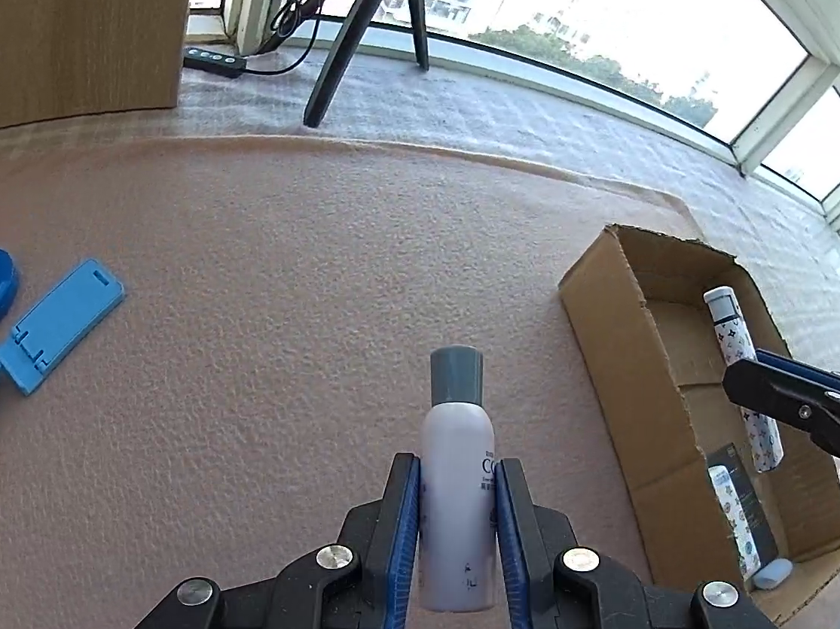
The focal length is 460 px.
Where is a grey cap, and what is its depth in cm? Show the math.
Location: (457, 377)
Opposite edges: (431, 376), (482, 375)
Span in the image = sqrt((482 - 431)**2 + (376 - 375)**2) = 51 px
Real span ~ 1.5 cm
Depth = focal length * real span / span in the image = 460 * 1.5 / 51 = 13.5 cm
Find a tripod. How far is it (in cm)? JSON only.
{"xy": [358, 25], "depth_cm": 28.8}
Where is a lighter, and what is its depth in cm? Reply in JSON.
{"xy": [731, 334], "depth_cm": 17.1}
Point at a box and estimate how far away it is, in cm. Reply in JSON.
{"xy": [613, 376], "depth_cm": 26.3}
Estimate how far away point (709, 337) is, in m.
0.362
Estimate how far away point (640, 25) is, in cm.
50.0
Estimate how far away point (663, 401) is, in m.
0.225
